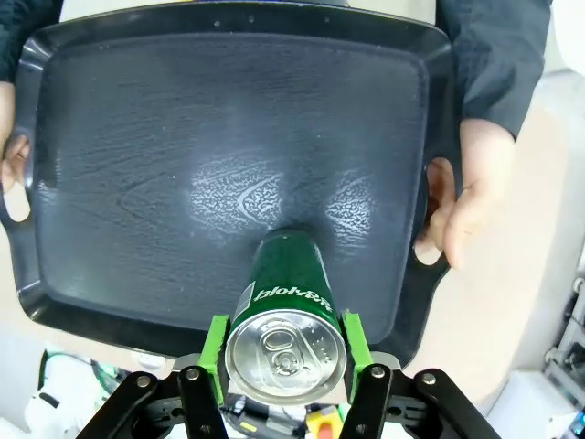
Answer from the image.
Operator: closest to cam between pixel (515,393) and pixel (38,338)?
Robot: pixel (38,338)
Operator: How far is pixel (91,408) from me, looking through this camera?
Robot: around 659 mm
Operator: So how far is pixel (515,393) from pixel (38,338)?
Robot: around 2276 mm
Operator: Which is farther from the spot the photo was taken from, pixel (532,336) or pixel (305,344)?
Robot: pixel (532,336)
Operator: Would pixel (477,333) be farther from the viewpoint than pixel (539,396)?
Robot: no
